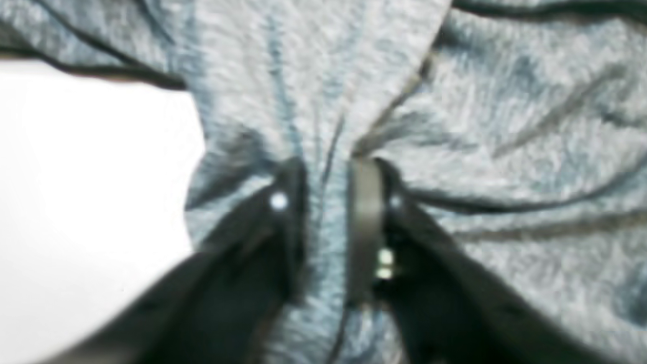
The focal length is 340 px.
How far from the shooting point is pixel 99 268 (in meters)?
0.123

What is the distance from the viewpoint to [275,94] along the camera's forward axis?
0.114 metres

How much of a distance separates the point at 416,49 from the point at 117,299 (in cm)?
13.7

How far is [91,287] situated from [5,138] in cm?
7.1

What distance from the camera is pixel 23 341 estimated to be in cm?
11.7

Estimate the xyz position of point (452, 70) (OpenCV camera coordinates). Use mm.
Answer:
(46, -39, 121)

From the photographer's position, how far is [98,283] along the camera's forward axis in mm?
122

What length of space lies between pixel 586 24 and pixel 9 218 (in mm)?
227

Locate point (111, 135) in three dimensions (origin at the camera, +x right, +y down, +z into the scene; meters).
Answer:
(-0.084, -0.018, 0.136)

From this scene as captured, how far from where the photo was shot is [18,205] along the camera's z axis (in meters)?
0.129

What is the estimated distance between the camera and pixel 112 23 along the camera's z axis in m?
0.122

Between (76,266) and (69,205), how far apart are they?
2.4cm

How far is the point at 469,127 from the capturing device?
117 millimetres

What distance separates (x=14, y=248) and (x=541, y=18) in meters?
0.212

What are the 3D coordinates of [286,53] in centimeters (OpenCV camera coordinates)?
(-1.2, -4.3, 11.6)

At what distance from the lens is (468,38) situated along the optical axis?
0.122 m

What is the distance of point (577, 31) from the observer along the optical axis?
123 mm

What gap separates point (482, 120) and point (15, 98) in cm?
18.2
